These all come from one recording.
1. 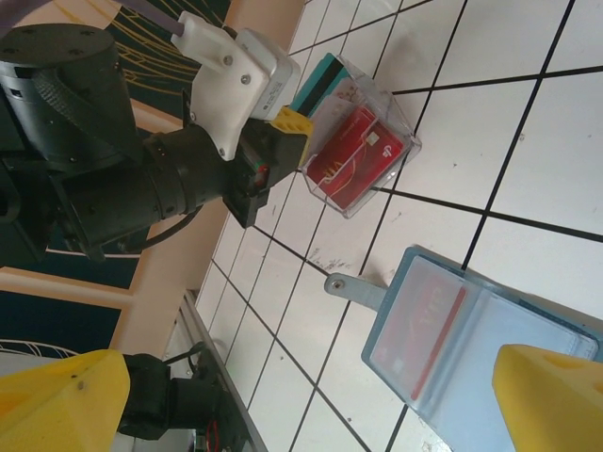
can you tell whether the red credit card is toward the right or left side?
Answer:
Right
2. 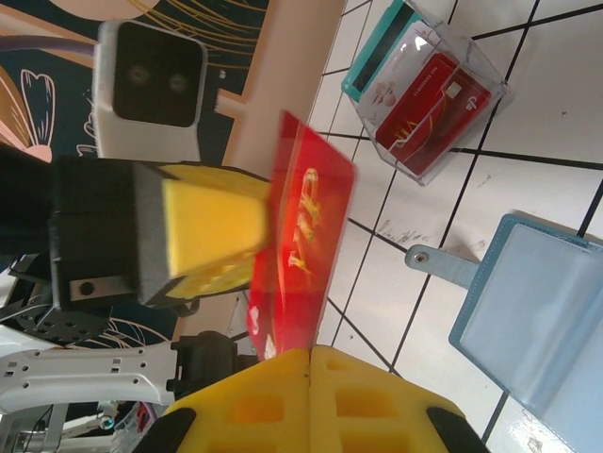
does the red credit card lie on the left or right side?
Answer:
Right
